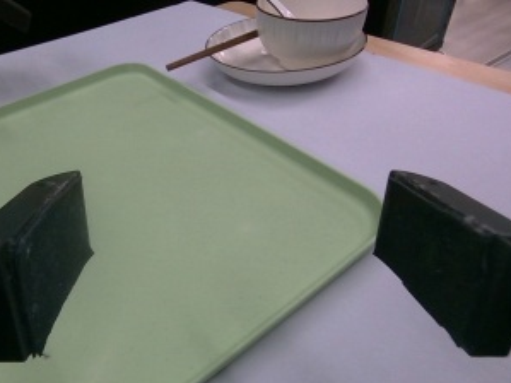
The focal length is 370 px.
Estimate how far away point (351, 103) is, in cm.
36.8
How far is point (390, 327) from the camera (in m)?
0.194
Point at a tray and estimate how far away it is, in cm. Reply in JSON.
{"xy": [229, 224], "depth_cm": 25.7}
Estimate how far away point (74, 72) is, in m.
0.496
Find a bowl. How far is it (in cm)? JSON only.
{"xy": [308, 38], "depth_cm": 36.4}
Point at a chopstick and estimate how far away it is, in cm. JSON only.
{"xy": [252, 35], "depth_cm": 43.6}
